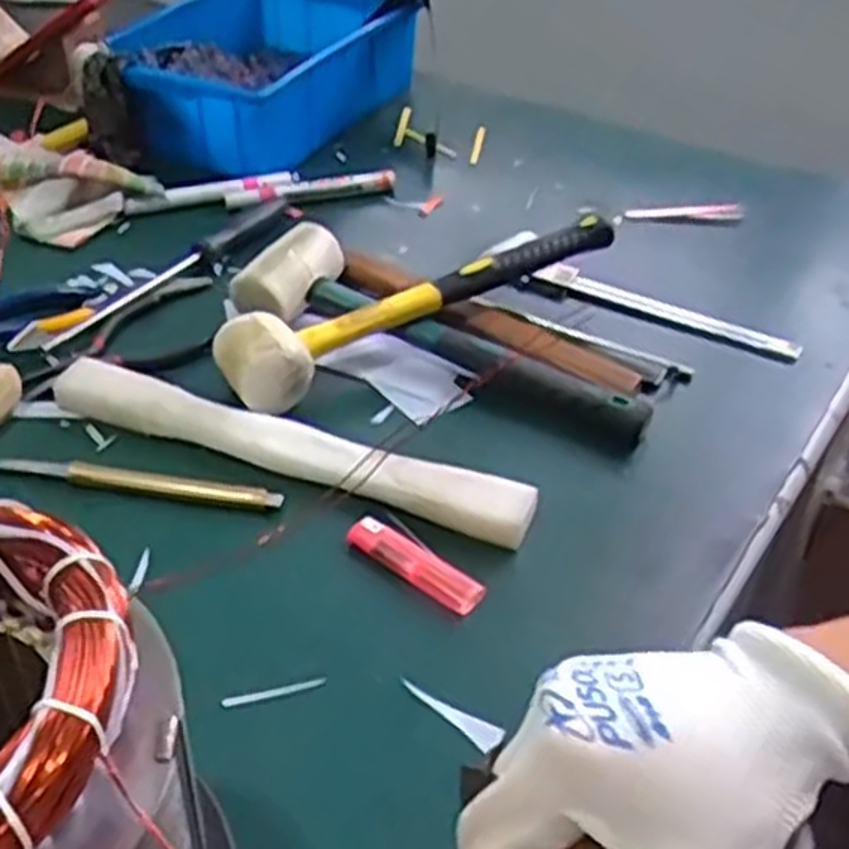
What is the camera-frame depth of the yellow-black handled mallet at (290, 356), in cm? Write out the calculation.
Edges: (214, 359), (613, 242)
Actual size across the line of sight ~ 27.2 cm
Apparent size = sqrt((613 - 214)**2 + (359 - 242)**2) = 416 px
Focal length ~ 1030 px
Distance from the camera = focal length * actual size / apparent size = 1030 * 27.2 / 416 = 67.3 cm
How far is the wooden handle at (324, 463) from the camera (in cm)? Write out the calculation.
Edges: (55, 384), (532, 521)
Actual size across the line of sight ~ 28.8 cm
Apparent size = sqrt((532 - 55)**2 + (521 - 384)**2) = 496 px
Distance from the camera = focal length * actual size / apparent size = 1030 * 28.8 / 496 = 59.8 cm
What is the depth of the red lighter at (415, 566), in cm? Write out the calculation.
Edges: (354, 525), (478, 605)
Actual size across the line of sight ~ 7.7 cm
Apparent size = sqrt((478 - 354)**2 + (605 - 525)**2) = 148 px
Distance from the camera = focal length * actual size / apparent size = 1030 * 7.7 / 148 = 53.6 cm
